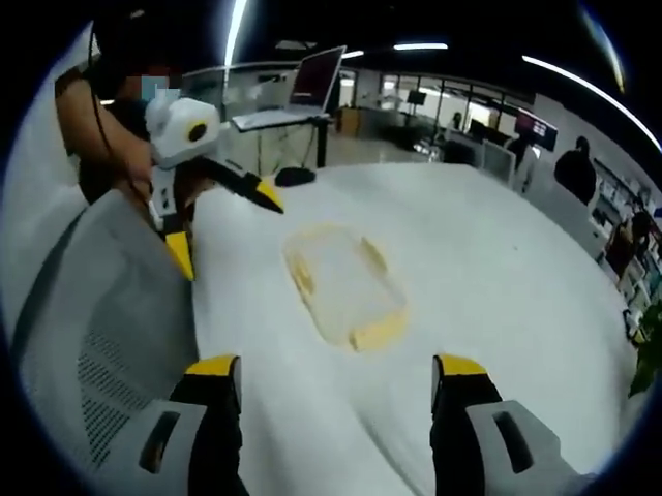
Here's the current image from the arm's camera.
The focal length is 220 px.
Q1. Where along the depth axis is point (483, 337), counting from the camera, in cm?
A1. The depth is 21 cm.

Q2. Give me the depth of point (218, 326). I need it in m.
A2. Looks like 0.21 m.

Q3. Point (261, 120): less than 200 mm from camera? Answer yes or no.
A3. No

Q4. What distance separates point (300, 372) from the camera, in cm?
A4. Somewhere near 18 cm.

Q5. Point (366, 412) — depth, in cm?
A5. Maybe 16 cm.

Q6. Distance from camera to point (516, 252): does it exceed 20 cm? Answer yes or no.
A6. Yes

